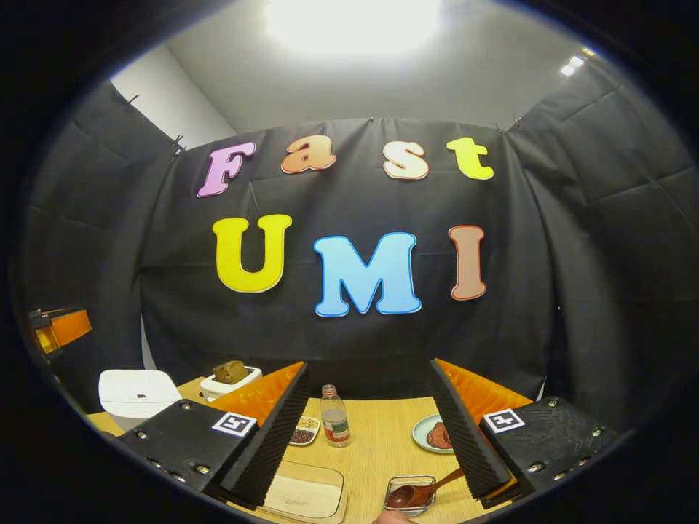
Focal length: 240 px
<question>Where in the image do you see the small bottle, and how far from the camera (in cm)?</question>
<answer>x=335, y=426, 41.3 centimetres</answer>
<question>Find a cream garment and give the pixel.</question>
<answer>I don't see a cream garment.</answer>
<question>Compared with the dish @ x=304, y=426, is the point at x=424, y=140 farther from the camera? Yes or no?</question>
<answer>yes</answer>
